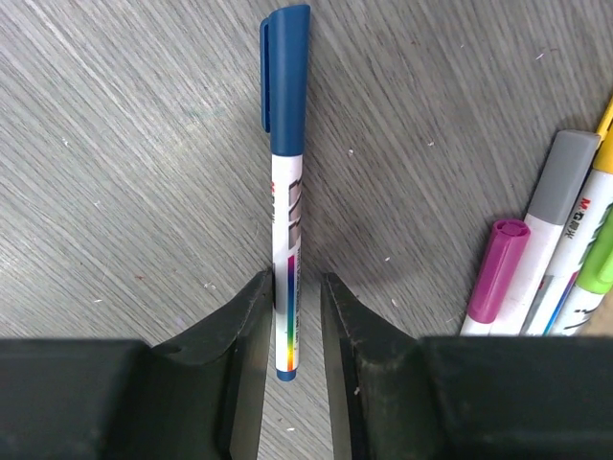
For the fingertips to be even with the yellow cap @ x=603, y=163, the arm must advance 1.5 centimetres.
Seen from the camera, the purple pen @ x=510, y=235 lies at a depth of 13.4 centimetres.
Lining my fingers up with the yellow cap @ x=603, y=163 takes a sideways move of 10.2 centimetres to the right.
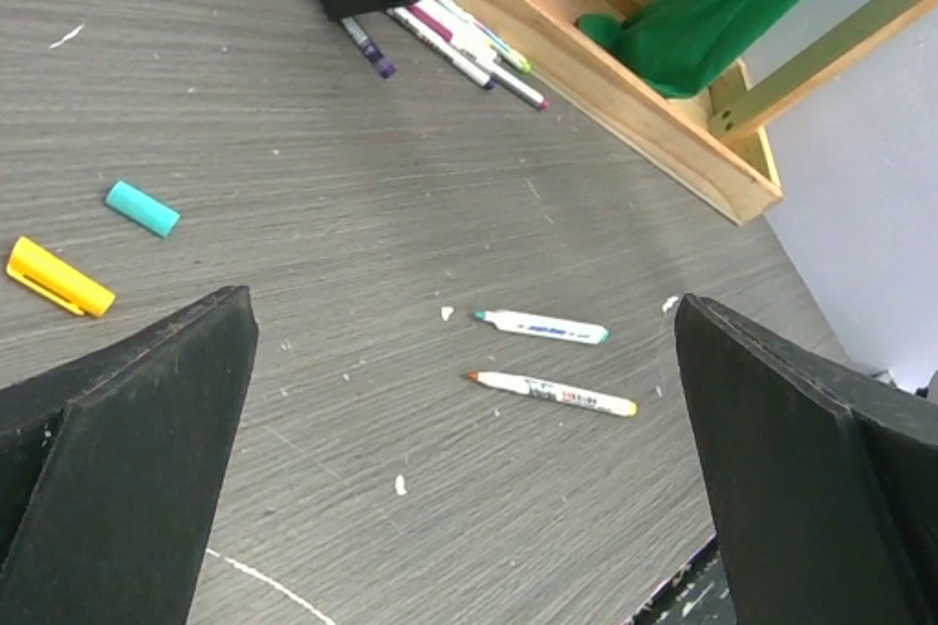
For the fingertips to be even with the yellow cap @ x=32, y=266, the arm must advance 7.9 centimetres.
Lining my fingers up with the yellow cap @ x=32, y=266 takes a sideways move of 16.9 centimetres to the left.
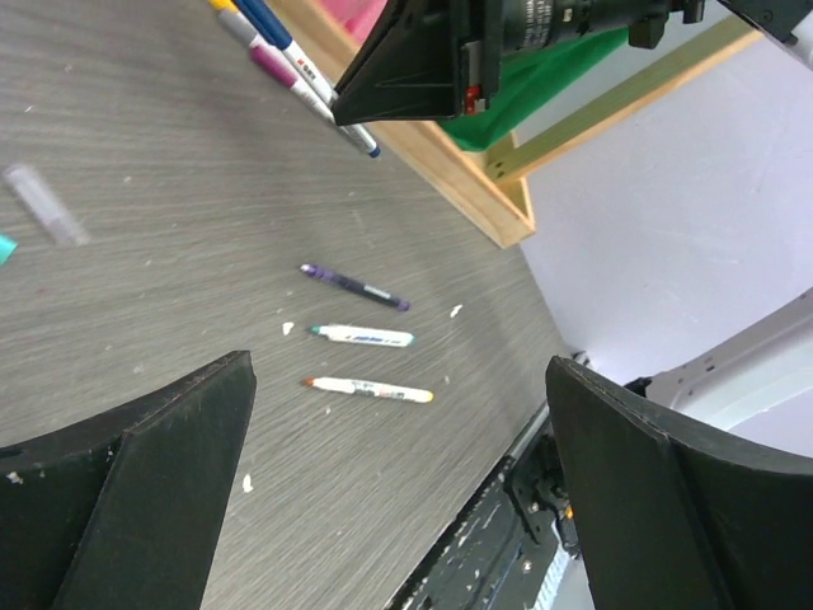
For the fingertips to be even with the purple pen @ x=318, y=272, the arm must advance 17.7 centimetres.
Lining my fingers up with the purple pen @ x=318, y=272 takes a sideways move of 6.6 centimetres to the left.
